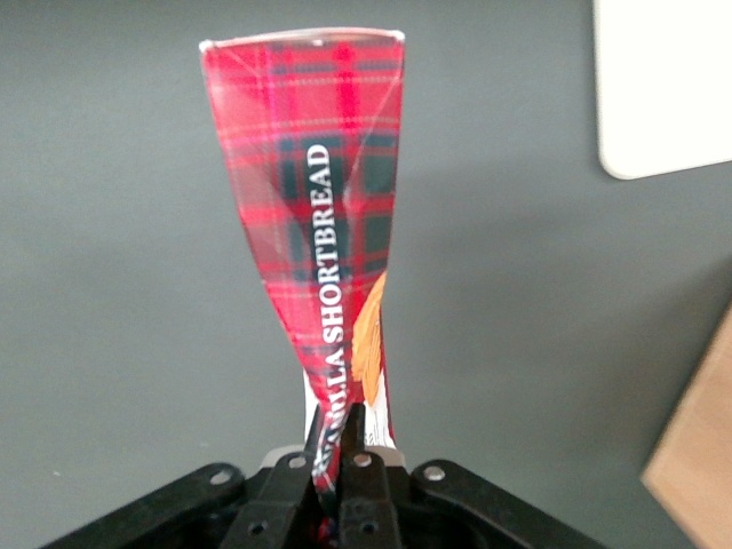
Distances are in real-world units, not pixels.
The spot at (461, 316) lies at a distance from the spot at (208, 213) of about 32.2 cm.
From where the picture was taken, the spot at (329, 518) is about 11.9 cm away.
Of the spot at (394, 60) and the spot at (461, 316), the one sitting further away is the spot at (461, 316).
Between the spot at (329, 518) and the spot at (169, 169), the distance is 46.5 cm.
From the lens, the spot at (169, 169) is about 48.9 cm away.
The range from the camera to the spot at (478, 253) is 52.2 cm.
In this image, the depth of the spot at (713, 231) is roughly 51.8 cm.
